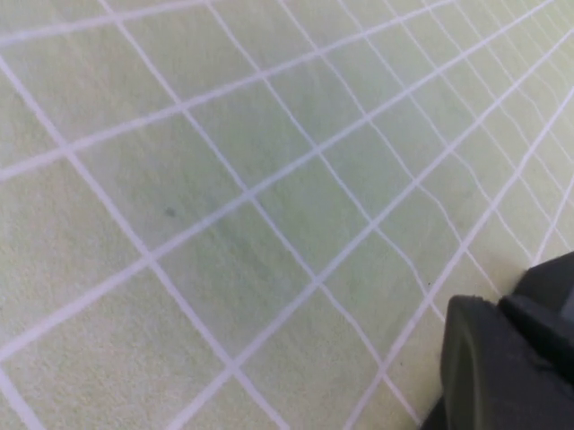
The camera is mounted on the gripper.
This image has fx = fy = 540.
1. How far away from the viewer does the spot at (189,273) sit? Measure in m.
Approximately 0.161 m
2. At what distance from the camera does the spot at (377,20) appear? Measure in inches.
Approximately 12.5 in
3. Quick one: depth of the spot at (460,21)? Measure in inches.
Approximately 15.4 in
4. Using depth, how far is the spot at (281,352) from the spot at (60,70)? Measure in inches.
Approximately 4.4 in
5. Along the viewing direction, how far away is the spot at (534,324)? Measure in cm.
Approximately 9.7 cm
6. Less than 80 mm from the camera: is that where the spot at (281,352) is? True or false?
False
